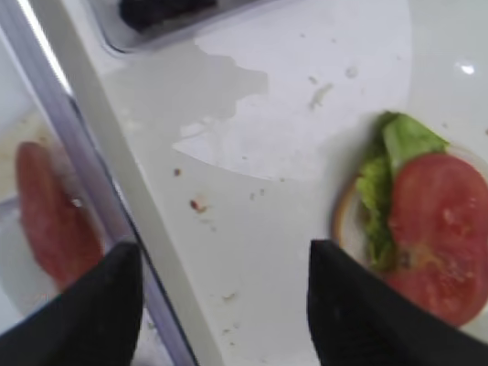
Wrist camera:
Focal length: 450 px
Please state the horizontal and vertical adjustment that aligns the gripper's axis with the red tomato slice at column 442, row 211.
10.4 centimetres to the right, then 2.6 centimetres down.
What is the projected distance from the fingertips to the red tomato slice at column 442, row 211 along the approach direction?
8.9 centimetres.
